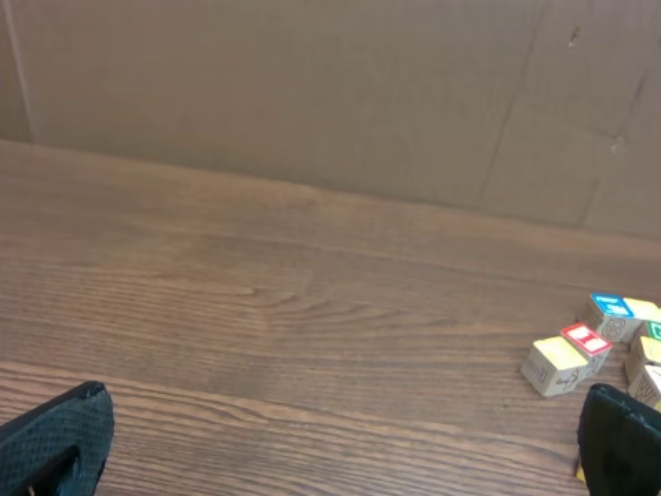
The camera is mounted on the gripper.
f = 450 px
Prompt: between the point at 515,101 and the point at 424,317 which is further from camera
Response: The point at 515,101 is further away.

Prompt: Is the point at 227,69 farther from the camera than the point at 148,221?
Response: Yep.

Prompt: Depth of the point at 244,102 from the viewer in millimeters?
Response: It's roughly 584 millimeters from the lens.

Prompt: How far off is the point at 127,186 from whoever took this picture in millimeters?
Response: It's roughly 553 millimeters from the lens.

